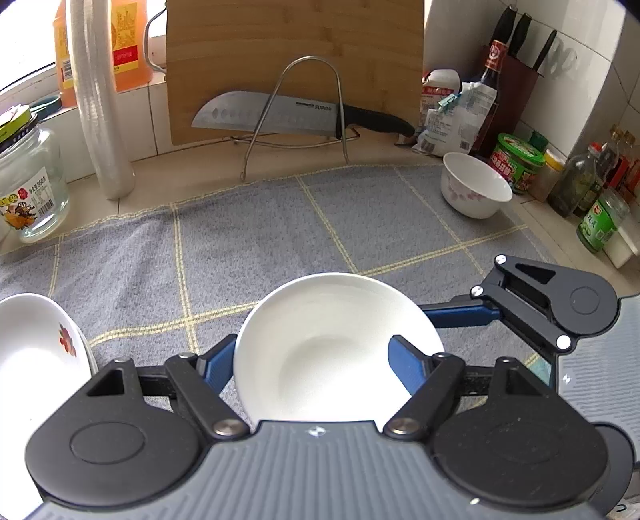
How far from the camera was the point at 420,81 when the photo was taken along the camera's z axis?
14.66 inches

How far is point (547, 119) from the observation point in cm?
42.5

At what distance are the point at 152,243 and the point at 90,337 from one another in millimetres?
112

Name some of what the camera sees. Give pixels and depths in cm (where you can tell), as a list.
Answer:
- grey checked cloth [360,224]: 32.5 cm
- flowered bowl [476,188]

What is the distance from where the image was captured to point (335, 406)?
14.5 cm

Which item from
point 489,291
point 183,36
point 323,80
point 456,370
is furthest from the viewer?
point 323,80

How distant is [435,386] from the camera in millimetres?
79

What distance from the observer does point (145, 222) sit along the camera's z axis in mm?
275

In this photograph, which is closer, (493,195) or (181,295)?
(181,295)

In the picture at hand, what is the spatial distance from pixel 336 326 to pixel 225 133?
0.258 m

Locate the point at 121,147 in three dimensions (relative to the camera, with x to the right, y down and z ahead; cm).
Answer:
(-22.6, -13.9, 27.0)

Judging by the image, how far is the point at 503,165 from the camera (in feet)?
1.442

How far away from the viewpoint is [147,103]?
30.2cm

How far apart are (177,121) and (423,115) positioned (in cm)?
39.2

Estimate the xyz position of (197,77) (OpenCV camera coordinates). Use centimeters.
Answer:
(-12.8, -20.6, 25.5)

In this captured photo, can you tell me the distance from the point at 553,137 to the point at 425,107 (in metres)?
0.301

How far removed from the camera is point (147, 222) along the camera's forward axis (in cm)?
27.5

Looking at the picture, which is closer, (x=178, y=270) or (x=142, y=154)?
(x=178, y=270)
